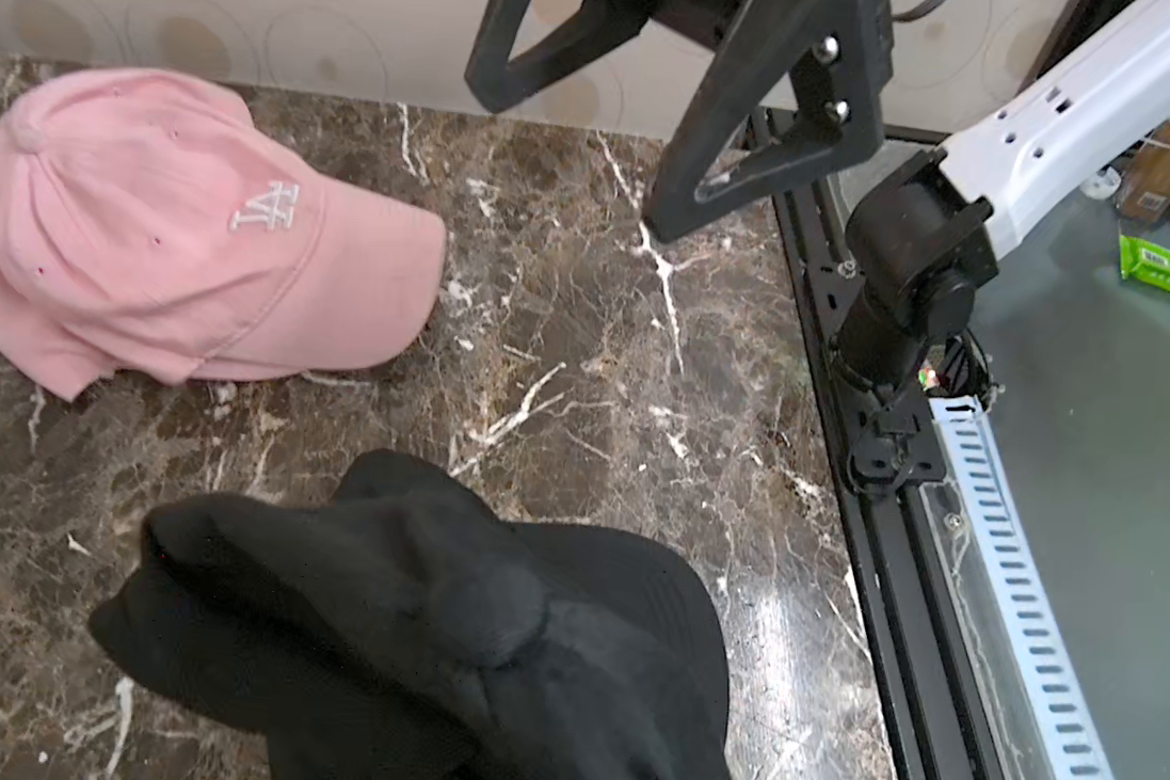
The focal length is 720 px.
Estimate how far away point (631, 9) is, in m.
0.275
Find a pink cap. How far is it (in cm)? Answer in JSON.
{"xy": [169, 249], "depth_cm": 41.0}
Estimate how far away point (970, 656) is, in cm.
43.7
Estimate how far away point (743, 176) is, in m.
0.217
